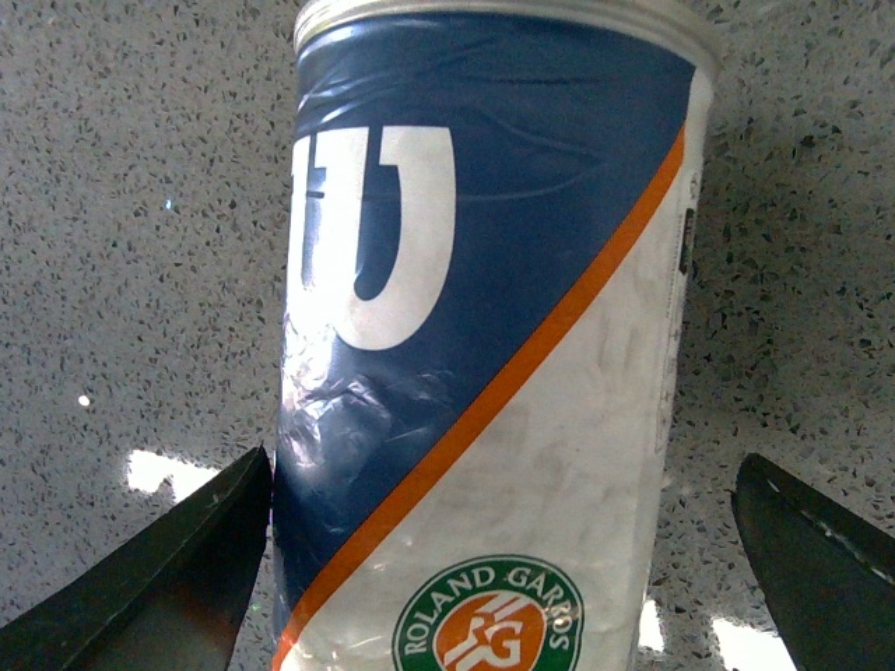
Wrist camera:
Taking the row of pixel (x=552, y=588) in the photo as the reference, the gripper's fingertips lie above it.
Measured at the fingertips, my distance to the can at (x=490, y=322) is 4 centimetres.
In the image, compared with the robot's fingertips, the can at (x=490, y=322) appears higher.
